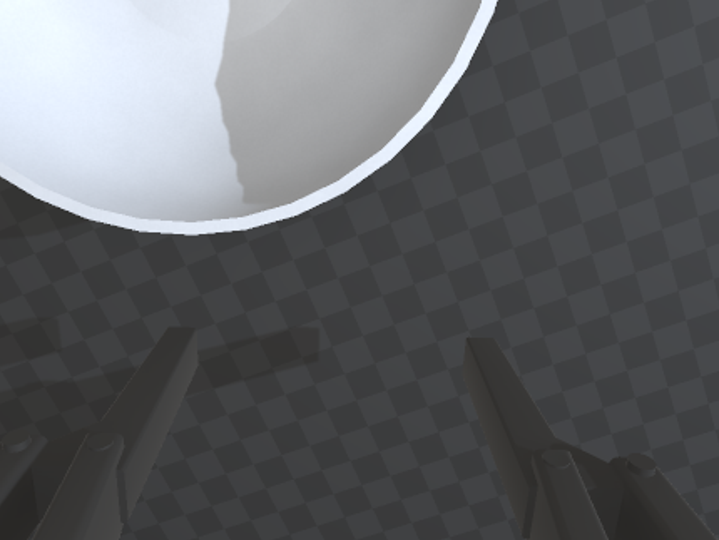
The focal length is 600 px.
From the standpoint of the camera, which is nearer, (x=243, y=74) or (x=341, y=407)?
(x=243, y=74)

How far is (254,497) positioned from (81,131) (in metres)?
0.138

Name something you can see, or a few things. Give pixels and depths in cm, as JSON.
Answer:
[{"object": "bowl", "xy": [173, 4], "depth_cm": 15.6}]

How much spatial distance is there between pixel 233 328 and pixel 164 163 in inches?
2.45

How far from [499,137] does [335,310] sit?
0.236 feet

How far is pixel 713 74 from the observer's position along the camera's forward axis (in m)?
0.169

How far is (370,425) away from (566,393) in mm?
65

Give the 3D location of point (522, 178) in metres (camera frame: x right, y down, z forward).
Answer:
(0.047, -0.027, 0.178)

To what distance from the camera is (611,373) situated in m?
0.201

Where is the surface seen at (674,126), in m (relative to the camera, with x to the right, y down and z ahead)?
(0.089, -0.041, 0.174)

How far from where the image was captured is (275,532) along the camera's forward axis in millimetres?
221

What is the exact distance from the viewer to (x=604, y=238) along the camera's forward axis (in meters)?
0.185

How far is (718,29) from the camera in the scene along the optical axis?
16.5 centimetres

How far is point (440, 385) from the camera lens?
20.2cm

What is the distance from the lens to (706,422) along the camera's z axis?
20.8 centimetres

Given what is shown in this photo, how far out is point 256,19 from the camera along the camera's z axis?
15.7 centimetres
